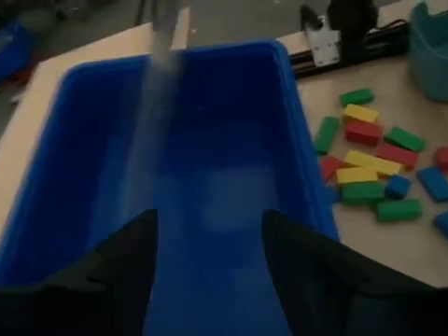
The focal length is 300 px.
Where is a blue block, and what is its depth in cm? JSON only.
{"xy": [439, 188], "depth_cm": 48.7}
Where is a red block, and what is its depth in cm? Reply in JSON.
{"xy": [389, 152], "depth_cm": 54.8}
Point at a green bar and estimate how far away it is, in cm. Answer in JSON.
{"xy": [393, 210], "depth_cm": 49.1}
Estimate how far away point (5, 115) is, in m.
2.924
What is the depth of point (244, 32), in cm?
215.7
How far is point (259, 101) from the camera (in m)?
0.641
